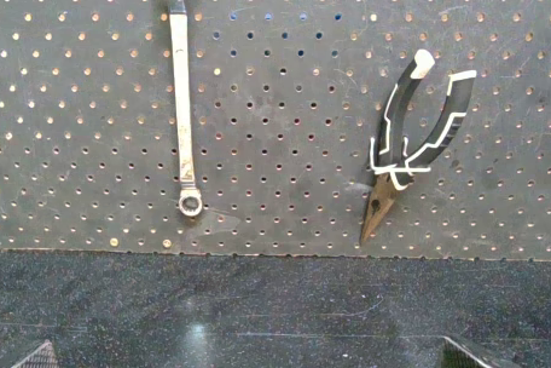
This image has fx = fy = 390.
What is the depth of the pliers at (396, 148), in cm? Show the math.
Real size ≈ 5.3 cm
Endpoints: (372, 138), (430, 163)
Size in the image = √((430 - 372)² + (163 - 138)²) = 63 px
Depth = focal length · real size / size in the image = 390 · 5.3 / 63 = 32.8 cm
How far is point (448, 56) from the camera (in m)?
0.297
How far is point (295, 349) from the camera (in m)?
0.288
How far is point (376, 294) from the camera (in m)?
0.337
